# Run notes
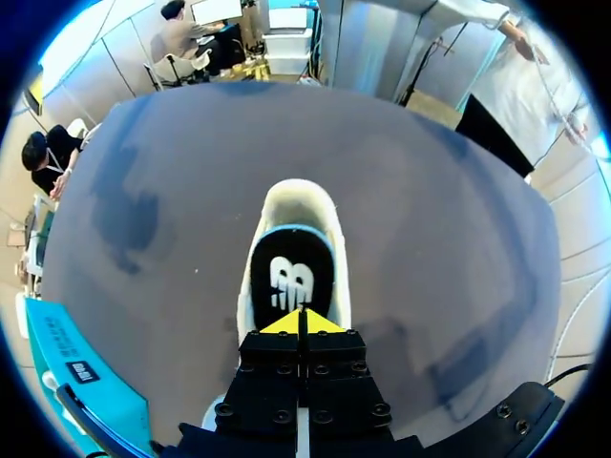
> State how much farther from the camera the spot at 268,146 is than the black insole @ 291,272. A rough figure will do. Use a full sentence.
From the viewpoint, the spot at 268,146 is farther than the black insole @ 291,272 by approximately 15cm.
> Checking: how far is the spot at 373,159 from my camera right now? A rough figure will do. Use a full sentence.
In camera coordinates, the spot at 373,159 has a depth of 27cm.
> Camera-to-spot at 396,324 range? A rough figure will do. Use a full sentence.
From the look of it, the spot at 396,324 is 20cm from the camera.
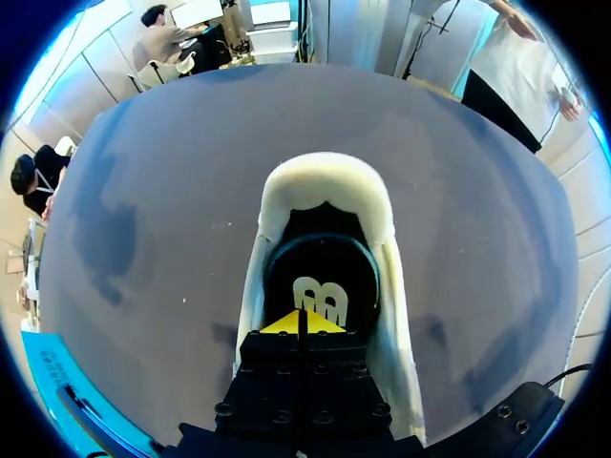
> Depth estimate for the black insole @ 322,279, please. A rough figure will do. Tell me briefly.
The camera is separated from the black insole @ 322,279 by 10cm.
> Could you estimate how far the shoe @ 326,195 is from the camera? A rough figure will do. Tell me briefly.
Measured from the camera, the shoe @ 326,195 is 7cm away.
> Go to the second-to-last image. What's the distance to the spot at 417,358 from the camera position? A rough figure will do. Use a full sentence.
Looking through the camera, the spot at 417,358 is about 19cm away.
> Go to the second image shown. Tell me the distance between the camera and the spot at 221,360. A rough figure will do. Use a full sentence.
The z-distance from the camera to the spot at 221,360 is 14cm.
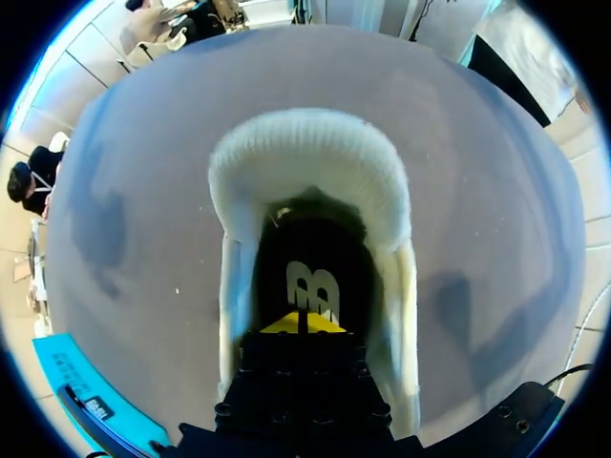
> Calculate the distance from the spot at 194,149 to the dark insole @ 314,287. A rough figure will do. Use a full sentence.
A straight line from the spot at 194,149 to the dark insole @ 314,287 would be 17cm long.
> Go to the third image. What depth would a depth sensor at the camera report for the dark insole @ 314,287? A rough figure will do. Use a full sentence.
In camera coordinates, the dark insole @ 314,287 has a depth of 10cm.
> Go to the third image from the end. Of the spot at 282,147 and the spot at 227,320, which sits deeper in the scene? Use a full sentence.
Measured from the camera, the farther of the spot at 282,147 and the spot at 227,320 is the spot at 282,147.
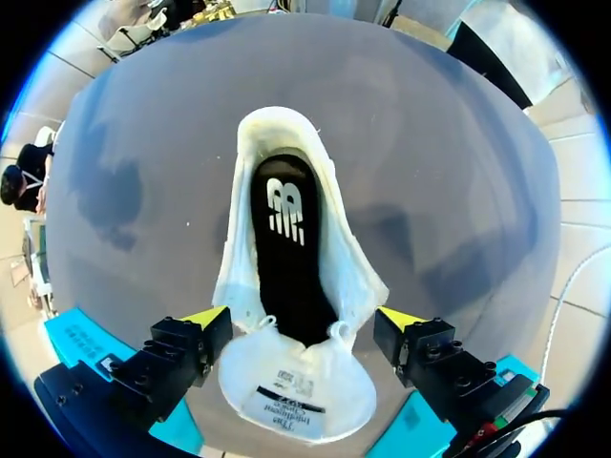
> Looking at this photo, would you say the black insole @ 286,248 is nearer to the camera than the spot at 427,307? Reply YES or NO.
YES.
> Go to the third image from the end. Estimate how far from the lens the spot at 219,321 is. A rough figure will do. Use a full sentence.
The spot at 219,321 has a depth from the camera of 16cm.
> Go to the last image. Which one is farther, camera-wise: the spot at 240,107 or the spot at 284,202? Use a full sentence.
Between the spot at 240,107 and the spot at 284,202, the more distant from the lens is the spot at 240,107.
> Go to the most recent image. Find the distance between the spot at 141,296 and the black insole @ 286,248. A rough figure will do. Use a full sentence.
distance from the spot at 141,296 to the black insole @ 286,248 is roughly 25cm
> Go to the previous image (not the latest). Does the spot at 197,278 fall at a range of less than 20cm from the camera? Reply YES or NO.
YES.
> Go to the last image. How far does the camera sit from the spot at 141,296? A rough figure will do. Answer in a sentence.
The camera's distance to the spot at 141,296 comes out to 22cm.
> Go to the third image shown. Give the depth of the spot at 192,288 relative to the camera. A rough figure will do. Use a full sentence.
Relative to the camera, the spot at 192,288 sits at a depth of 15cm.
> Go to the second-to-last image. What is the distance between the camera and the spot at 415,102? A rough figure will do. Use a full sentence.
The distance between the lens and the spot at 415,102 is 16cm.
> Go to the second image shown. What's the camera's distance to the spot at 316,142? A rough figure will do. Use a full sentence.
The spot at 316,142 has a depth from the camera of 21cm.
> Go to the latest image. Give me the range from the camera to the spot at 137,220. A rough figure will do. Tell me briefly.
The scene depth at the spot at 137,220 is 21cm.
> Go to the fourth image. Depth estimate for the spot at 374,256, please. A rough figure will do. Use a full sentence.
The distance between the lens and the spot at 374,256 is 22cm.
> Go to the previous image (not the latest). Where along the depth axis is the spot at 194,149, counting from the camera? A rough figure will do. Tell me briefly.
From the lens, the spot at 194,149 is about 17cm away.
